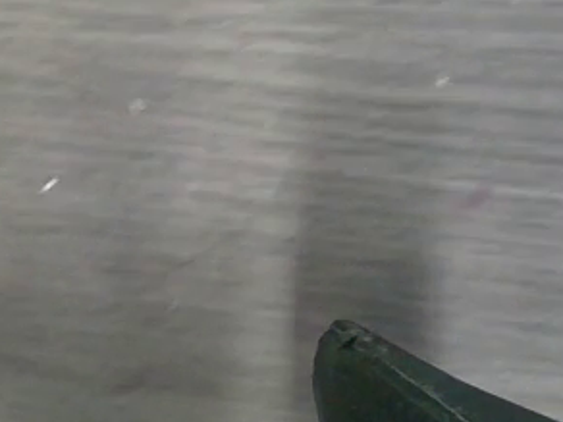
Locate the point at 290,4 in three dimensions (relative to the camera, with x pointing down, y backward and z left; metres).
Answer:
(-0.039, -0.164, -0.001)

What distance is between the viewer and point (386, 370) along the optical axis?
4.83 inches

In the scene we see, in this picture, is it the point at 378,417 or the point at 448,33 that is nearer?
the point at 378,417

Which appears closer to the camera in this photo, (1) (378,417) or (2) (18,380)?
(1) (378,417)

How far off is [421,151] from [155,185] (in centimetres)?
5.0

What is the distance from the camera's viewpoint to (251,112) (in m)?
0.163

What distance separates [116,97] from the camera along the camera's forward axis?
0.163 m

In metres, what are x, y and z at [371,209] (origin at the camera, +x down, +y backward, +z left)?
(0.000, -0.163, -0.016)

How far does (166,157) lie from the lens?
6.42 inches

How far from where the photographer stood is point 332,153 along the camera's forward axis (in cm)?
16.3

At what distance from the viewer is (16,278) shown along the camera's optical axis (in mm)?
163

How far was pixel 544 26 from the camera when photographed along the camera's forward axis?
6.44 inches

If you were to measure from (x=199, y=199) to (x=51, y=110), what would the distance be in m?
0.035

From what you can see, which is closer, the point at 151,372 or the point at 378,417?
the point at 378,417

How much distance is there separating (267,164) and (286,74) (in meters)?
0.017

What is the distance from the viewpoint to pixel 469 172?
16.3 centimetres

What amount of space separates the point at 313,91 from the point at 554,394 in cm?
6.9

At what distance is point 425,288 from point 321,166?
0.096 ft

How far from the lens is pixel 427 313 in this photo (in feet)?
0.533

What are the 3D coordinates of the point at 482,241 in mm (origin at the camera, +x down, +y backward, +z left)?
(6, -163, -35)

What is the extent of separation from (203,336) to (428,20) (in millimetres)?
72
